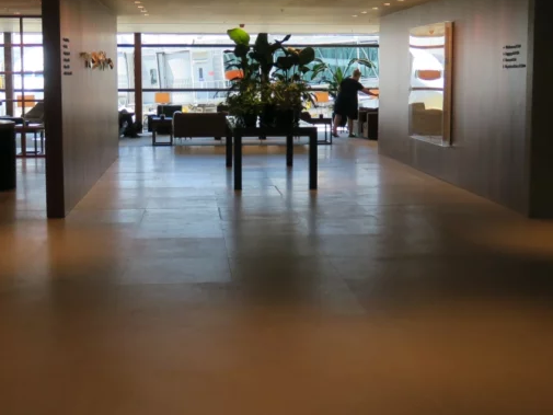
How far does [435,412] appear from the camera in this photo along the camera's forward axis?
3.82m

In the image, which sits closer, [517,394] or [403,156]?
[517,394]

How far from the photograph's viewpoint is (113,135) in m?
13.5

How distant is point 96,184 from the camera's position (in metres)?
10.9

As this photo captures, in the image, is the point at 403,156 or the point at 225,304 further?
the point at 403,156

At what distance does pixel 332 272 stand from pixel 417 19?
24.3 ft

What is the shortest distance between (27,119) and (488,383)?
11.7 meters

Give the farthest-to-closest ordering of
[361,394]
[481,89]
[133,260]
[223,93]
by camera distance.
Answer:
1. [223,93]
2. [481,89]
3. [133,260]
4. [361,394]

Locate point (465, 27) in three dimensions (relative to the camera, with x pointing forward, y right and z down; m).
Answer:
(10.39, 2.60, -2.47)

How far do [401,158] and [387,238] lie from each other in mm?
6339

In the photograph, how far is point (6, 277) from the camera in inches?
241

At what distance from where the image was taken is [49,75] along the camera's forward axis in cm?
823

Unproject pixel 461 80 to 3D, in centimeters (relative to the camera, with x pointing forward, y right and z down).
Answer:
(1061, 258, -178)

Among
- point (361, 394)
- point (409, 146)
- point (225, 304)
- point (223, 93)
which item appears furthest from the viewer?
point (223, 93)

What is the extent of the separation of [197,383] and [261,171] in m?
8.30

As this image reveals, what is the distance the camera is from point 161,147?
15.9 metres

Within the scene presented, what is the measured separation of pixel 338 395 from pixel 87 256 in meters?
3.40

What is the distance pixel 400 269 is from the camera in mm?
6350

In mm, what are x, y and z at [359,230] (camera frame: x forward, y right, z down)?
(7824, 842, 226)

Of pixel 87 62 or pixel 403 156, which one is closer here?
pixel 87 62

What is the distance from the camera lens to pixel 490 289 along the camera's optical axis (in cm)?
586

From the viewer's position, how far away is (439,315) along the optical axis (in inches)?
206

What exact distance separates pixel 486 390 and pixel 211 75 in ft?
55.6
